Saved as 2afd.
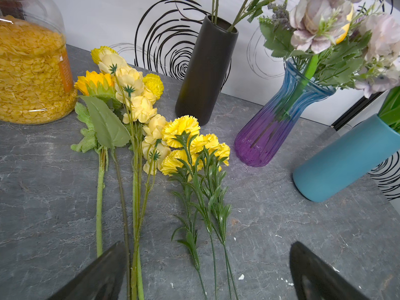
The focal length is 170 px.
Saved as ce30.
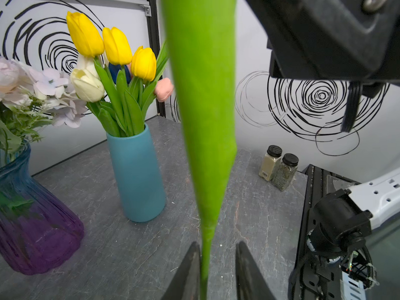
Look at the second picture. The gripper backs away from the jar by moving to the left.
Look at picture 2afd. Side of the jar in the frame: left.
